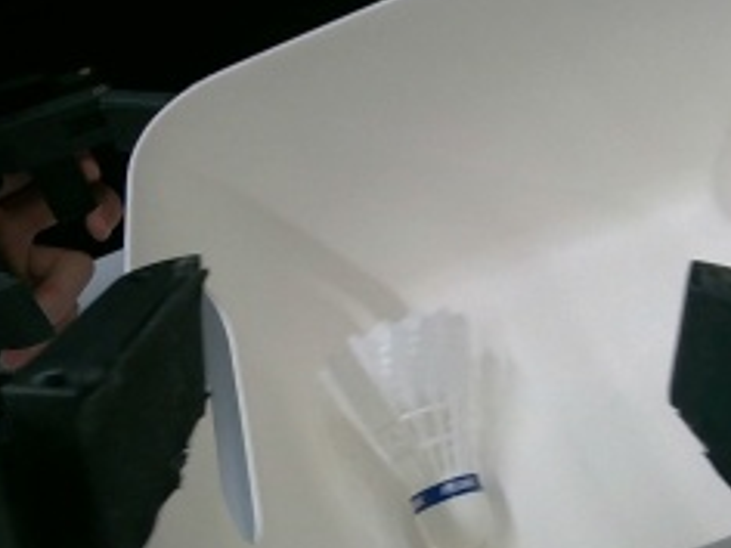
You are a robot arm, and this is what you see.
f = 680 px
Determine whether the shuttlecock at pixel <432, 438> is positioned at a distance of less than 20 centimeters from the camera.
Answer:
No.
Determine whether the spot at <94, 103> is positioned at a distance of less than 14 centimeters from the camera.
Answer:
No.
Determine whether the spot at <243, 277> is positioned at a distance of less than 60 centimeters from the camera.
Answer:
Yes.
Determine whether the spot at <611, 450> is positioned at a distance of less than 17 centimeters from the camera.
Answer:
No.
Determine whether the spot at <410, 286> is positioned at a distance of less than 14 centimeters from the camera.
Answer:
No.
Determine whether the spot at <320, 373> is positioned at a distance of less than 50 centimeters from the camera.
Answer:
Yes.
